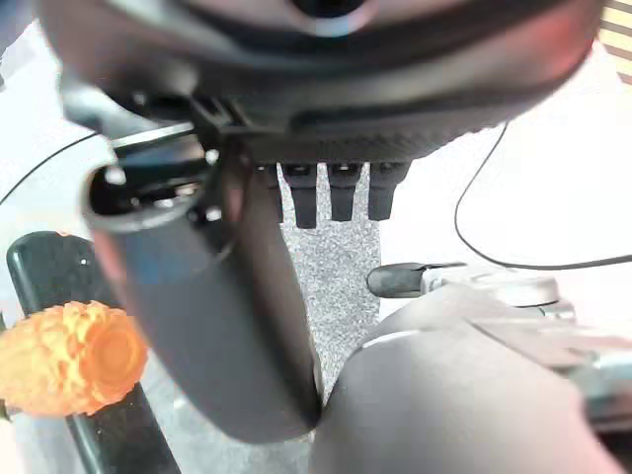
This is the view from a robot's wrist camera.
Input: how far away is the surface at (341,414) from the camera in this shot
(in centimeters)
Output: Estimated at 8.0 cm.
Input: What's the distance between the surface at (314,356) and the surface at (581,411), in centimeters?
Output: Looks like 6.0 cm.
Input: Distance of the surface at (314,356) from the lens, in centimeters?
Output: The surface at (314,356) sits about 8.9 cm away.
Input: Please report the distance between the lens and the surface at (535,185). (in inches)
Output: Somewhere near 23.8 in.
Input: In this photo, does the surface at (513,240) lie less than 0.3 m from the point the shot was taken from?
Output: nope
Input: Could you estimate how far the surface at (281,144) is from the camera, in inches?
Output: Maybe 2.5 in.
